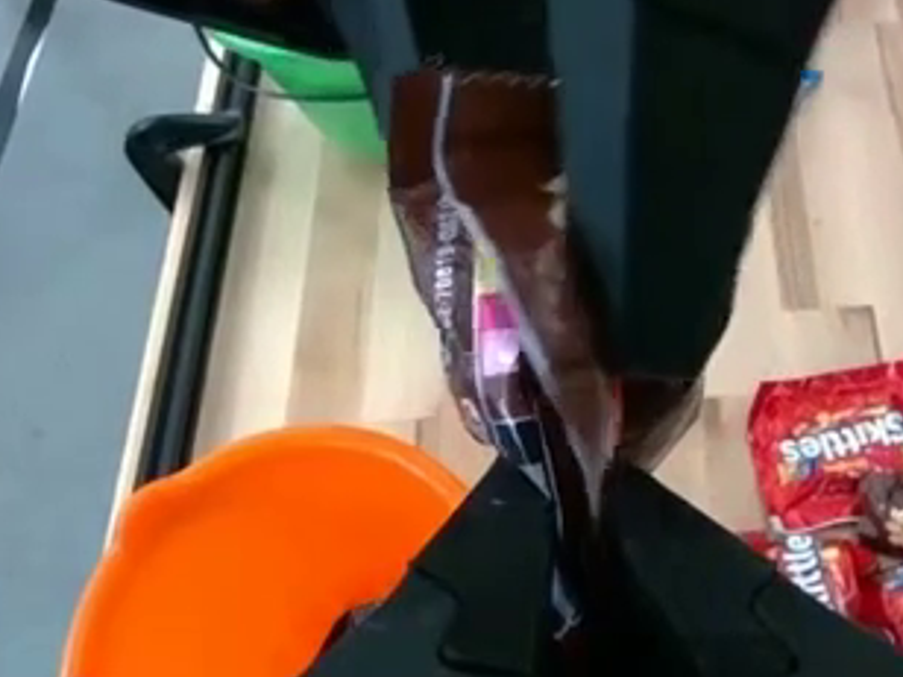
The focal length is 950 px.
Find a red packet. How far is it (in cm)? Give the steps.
Position in the image: (834, 423)
Endpoints: (827, 372), (851, 520)
Size in pixels = sqrt((851 - 827)**2 + (520 - 372)**2) = 150 px
Physical size ~ 7.0 cm
Distance = focal length * physical size / size in pixels = 950 * 7.0 / 150 = 44.3 cm
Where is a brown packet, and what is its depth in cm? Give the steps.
Position in the image: (476, 165)
Endpoints: (487, 443), (697, 389)
Size in pixels = sqrt((697 - 487)**2 + (443 - 389)**2) = 217 px
Physical size ~ 2.2 cm
Distance = focal length * physical size / size in pixels = 950 * 2.2 / 217 = 9.6 cm
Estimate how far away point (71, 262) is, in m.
1.745
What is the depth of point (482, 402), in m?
0.099
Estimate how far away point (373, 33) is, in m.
0.120
